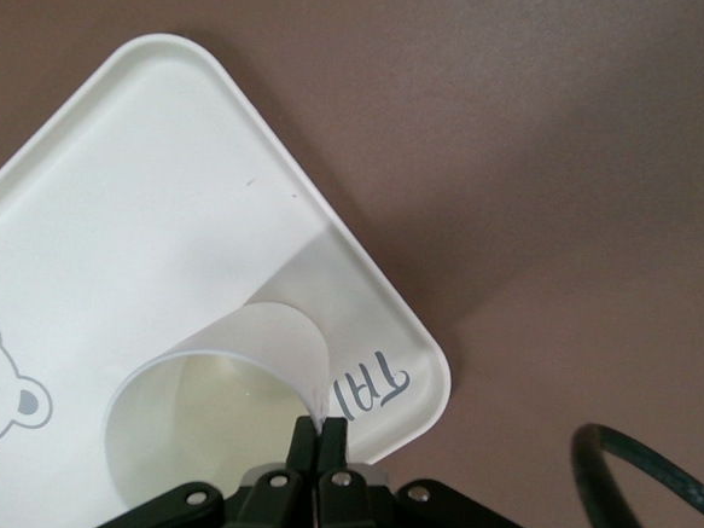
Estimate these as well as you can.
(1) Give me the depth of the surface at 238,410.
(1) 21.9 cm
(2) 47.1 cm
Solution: (1)
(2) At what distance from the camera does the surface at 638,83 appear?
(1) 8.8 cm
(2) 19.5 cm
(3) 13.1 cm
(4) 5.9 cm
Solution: (2)
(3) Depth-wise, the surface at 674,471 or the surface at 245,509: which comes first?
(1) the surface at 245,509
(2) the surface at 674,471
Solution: (1)
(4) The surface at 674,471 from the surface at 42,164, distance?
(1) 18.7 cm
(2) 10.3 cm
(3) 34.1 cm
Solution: (3)
